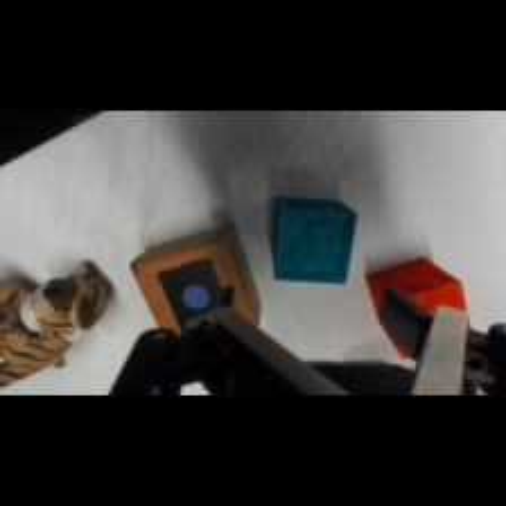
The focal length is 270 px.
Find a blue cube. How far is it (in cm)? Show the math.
Location: (312, 238)
Edges: (272, 238), (351, 242)
Apparent size = sqrt((351 - 272)^2 + (242 - 238)^2) = 79 px
Actual size: about 5.6 cm
Depth = focal length * actual size / apparent size = 270 * 5.6 / 79 = 19.1 cm
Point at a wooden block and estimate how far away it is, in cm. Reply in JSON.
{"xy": [197, 278], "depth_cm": 22.3}
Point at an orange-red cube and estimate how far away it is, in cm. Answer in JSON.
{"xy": [419, 292], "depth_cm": 20.9}
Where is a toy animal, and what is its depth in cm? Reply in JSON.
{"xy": [48, 317], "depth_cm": 22.3}
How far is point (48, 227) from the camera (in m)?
0.254
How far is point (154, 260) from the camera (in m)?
0.220
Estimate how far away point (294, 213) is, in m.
0.189
